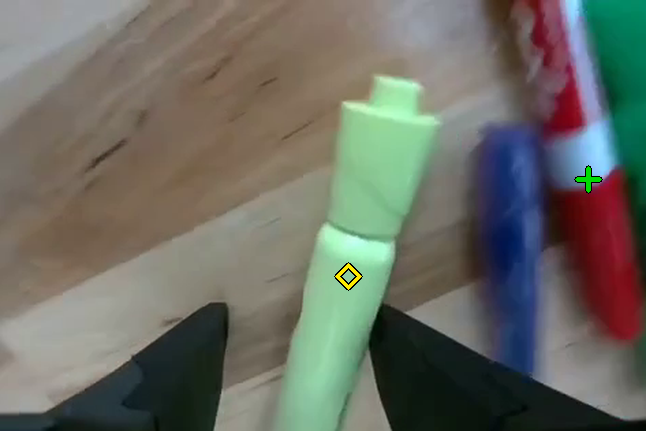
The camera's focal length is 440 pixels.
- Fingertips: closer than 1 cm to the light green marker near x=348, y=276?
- nope
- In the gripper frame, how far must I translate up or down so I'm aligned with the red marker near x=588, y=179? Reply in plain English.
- Moving 3.9 cm up aligns it.
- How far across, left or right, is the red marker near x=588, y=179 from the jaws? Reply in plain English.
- Close to 5.4 cm to the right.
